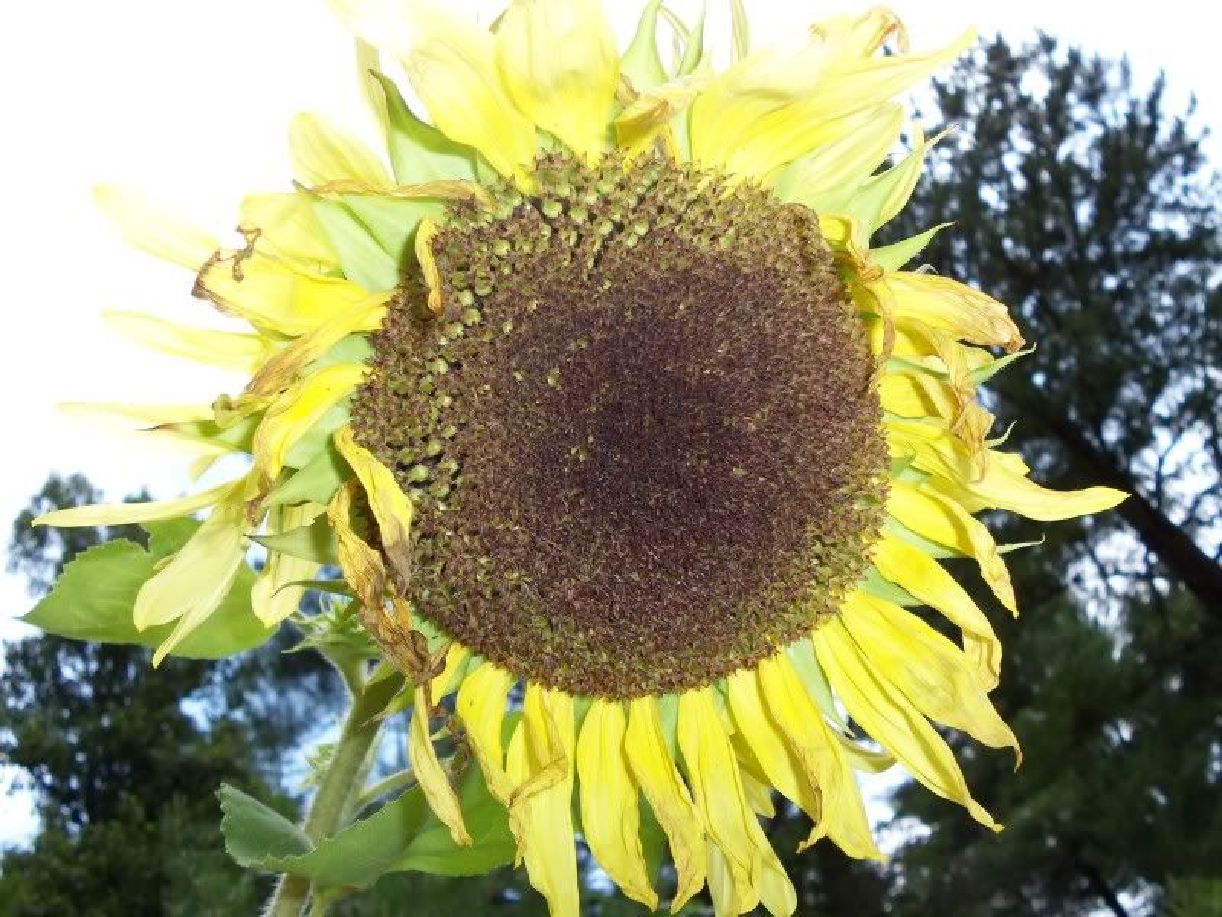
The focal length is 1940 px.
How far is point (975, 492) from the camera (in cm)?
64.9
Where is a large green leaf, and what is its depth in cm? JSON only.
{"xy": [370, 839], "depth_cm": 59.4}
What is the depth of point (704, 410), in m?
0.576
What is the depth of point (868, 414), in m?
0.615
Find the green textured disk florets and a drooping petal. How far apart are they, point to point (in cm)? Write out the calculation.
Green textured disk florets: pixel (628, 430), depth ≈ 56.9 cm
Drooping petal: pixel (802, 93), depth ≈ 57.7 cm
Difference in the image plane ≈ 11.2 cm
Depth difference = 57.7 - 56.9 = 0.8 cm
Straight-line distance = sqrt(difference in the image plane^2 + depth difference^2) = sqrt(11.2^2 + 0.8^2) = 11.2 cm
